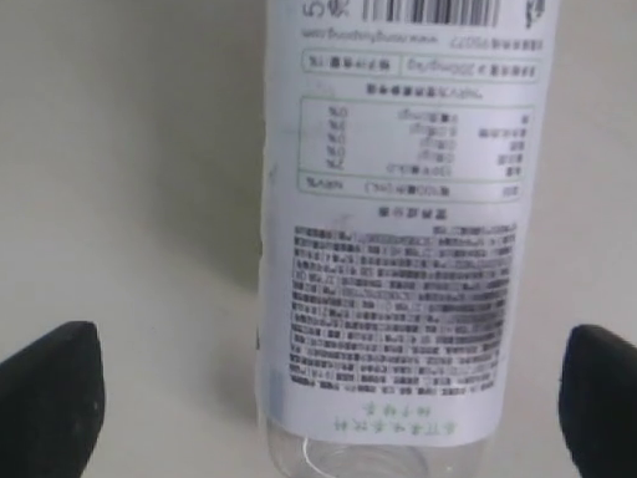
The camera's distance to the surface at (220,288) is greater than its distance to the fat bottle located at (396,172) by 7.8 centimeters.
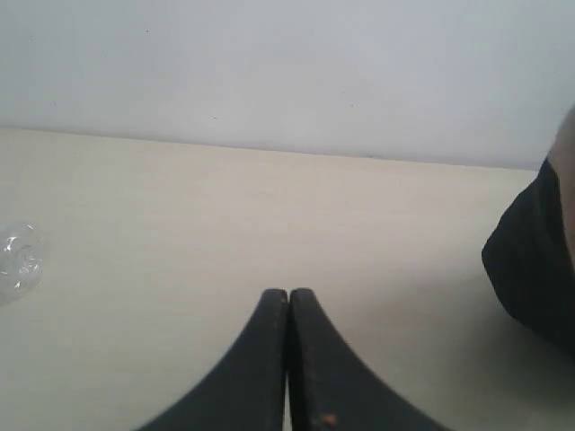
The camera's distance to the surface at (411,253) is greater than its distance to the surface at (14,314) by 11.2 centimeters.
